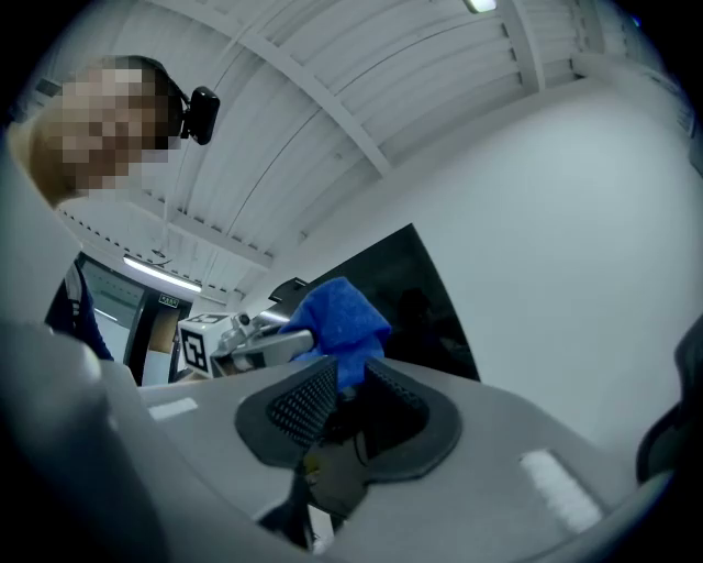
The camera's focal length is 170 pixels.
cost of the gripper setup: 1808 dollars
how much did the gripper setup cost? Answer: 1808 dollars
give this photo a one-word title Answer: gripper
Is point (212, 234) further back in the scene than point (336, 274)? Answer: Yes
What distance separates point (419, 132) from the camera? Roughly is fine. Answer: 43in
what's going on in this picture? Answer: a gripper's dark jaws are by a bunched-up blue cloth in a white room, with a dark screen behind it and a person with a blurred face off to the left.
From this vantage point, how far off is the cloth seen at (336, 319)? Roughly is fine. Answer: 7in
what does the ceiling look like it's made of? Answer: corrugated metal, painted white
